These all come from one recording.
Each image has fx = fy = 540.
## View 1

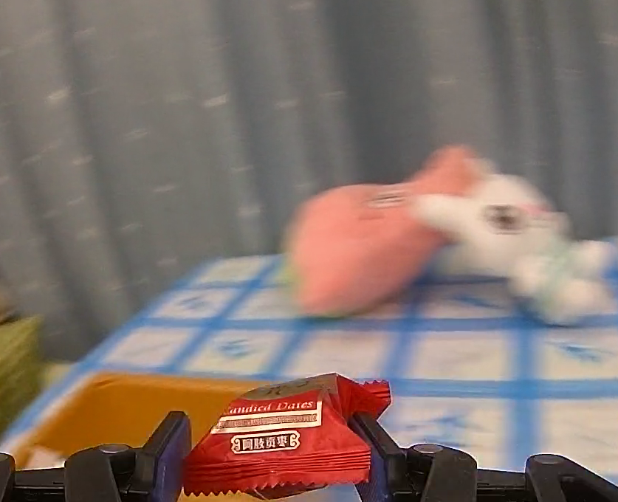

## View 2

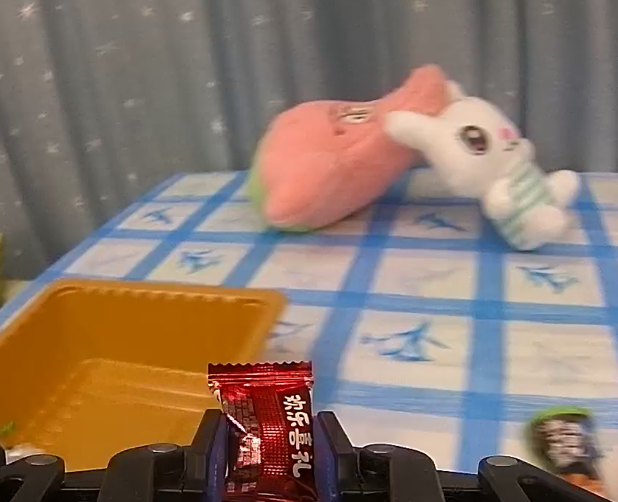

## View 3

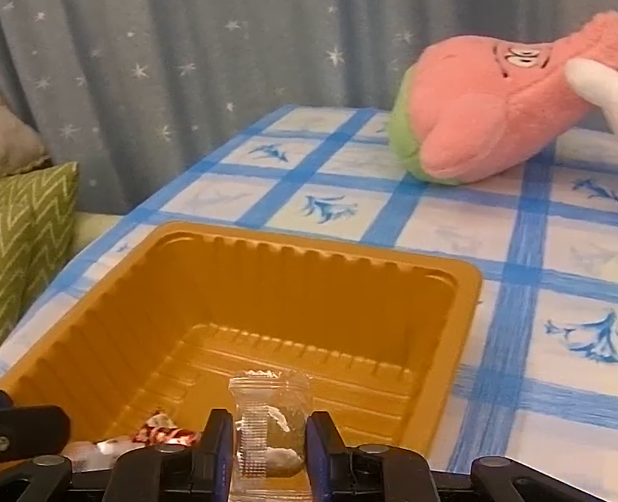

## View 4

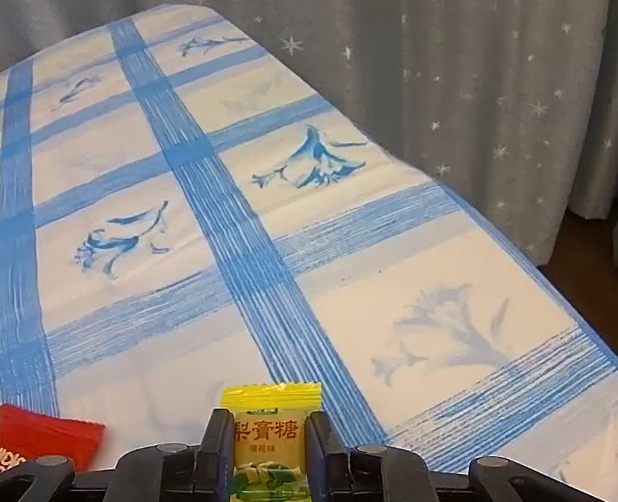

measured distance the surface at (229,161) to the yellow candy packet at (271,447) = 8.5 in.
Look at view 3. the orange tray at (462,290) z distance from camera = 11.1 in.
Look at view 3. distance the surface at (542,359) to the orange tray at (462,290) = 3.3 in.
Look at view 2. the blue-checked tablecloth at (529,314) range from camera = 17.0 in.
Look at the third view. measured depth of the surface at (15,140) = 39.9 in.
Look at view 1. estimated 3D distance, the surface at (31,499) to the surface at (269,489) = 2.3 in.
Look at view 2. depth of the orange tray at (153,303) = 16.2 in.
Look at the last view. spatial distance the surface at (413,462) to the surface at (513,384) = 5.0 in.
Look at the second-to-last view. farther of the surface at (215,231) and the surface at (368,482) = The surface at (215,231).
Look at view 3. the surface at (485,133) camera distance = 16.7 in.
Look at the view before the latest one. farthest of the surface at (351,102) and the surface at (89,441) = The surface at (351,102).
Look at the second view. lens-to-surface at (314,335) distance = 17.4 in.
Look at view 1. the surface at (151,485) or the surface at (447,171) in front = The surface at (151,485).
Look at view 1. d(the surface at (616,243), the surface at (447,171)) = 12.0 in.
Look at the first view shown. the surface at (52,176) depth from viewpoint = 37.8 in.
